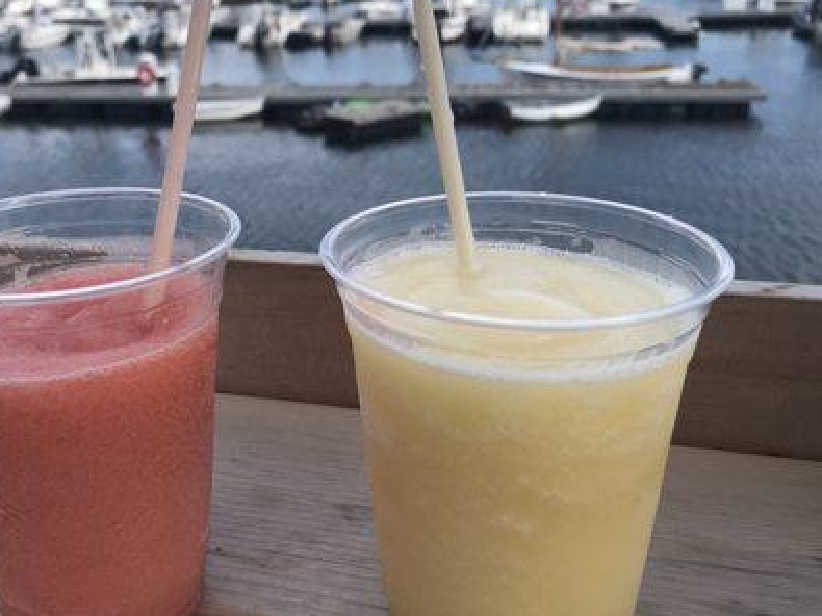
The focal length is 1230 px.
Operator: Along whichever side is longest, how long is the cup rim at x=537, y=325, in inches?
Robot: Around 3.9 inches.
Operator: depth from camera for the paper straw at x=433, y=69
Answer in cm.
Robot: Around 29.7 centimetres.
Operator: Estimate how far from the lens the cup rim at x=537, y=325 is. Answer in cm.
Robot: Around 29.5 centimetres.
